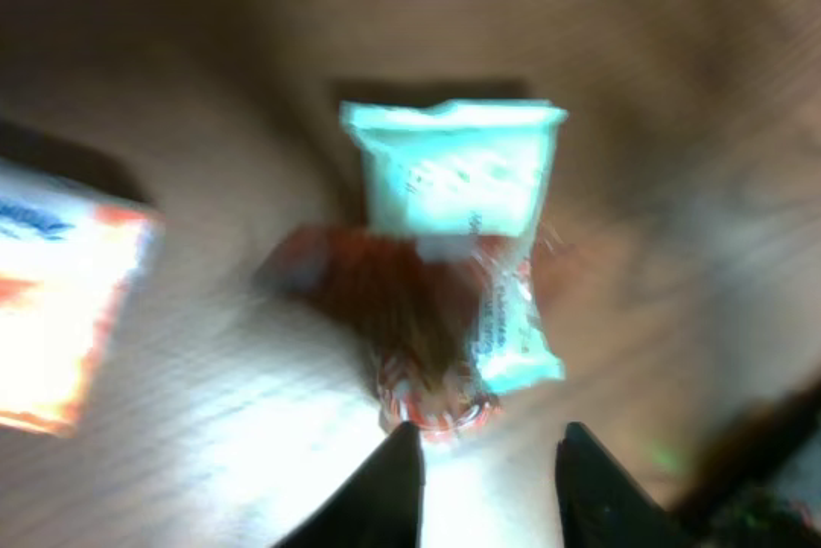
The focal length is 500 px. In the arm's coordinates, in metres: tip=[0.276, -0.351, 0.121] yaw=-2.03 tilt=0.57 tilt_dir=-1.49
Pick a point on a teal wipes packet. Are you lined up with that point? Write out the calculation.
Teal wipes packet: pixel (456, 154)
Going straight down, the gripper lands at: (334, 307)
Gap right in the picture ≈ 0.042 m
Gap up in the picture ≈ 0.062 m
Picture right, in the arm's axes = (cos(yaw), sin(yaw)) = (cos(-2.03), sin(-2.03)) = (-0.443, -0.896)
Picture up, in the arm's axes = (-sin(yaw), cos(yaw)) = (0.896, -0.443)
Move = gap right · picture right + gap up · picture up = 0.042 · (-0.443, -0.896) + 0.062 · (0.896, -0.443) = (0.037, -0.065) m
Goal = tip + move = (0.276, -0.351) + (0.037, -0.065) = (0.313, -0.416) m
Distance to move = √(0.037² + (-0.065)²) = 0.075 m
Lined up (within 0.02 m)? 0.075 ≥ 0.02, so no
